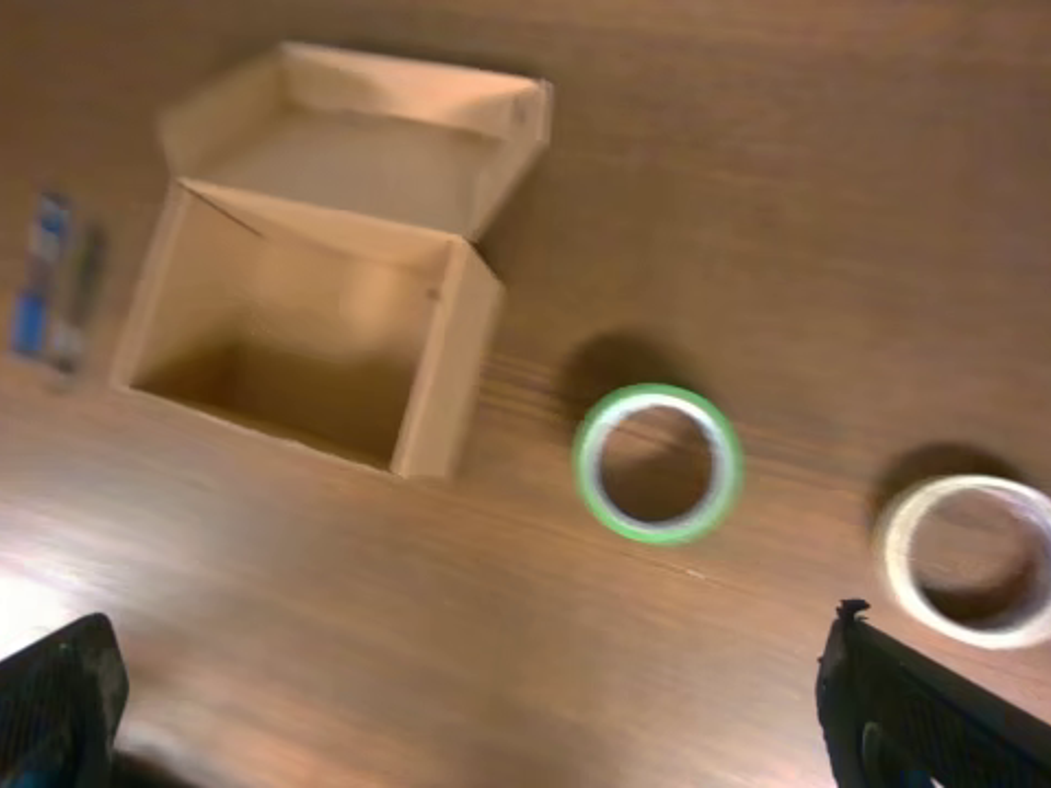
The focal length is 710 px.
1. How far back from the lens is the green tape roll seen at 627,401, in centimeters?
40.6 cm.
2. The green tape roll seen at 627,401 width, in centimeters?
9.2 cm.
